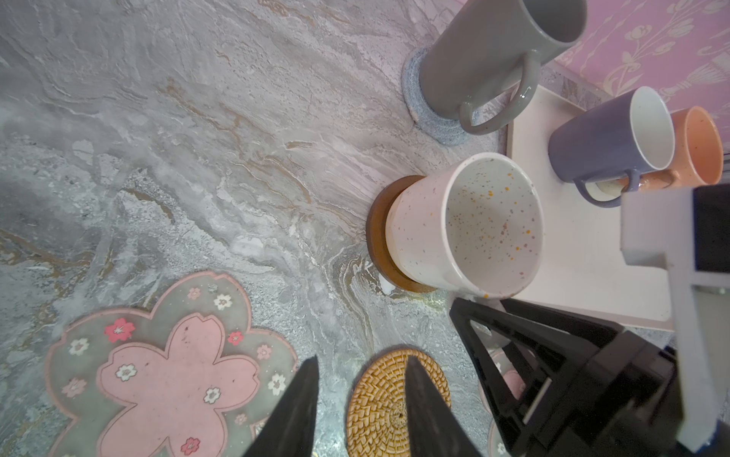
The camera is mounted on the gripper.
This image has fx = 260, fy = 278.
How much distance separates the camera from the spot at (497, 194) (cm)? Approximately 20.2 cm
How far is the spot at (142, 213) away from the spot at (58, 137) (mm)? Approximately 68 mm
